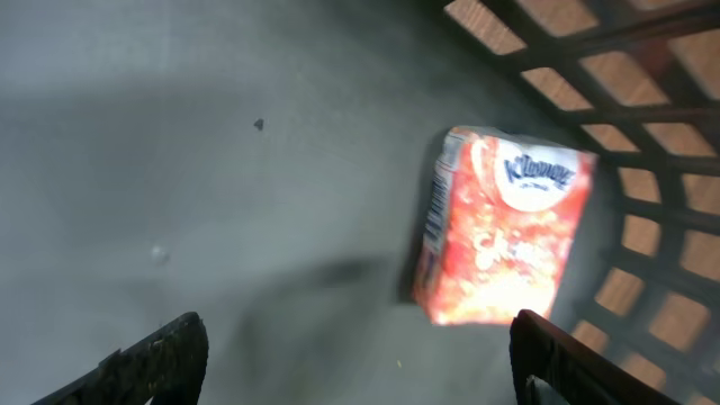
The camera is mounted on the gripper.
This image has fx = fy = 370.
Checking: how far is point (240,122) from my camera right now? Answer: about 122 mm
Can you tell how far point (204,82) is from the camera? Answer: about 116 mm
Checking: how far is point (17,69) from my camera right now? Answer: about 102 mm
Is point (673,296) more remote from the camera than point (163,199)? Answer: yep
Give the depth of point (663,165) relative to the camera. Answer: about 135 mm
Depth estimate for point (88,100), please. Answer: about 108 mm
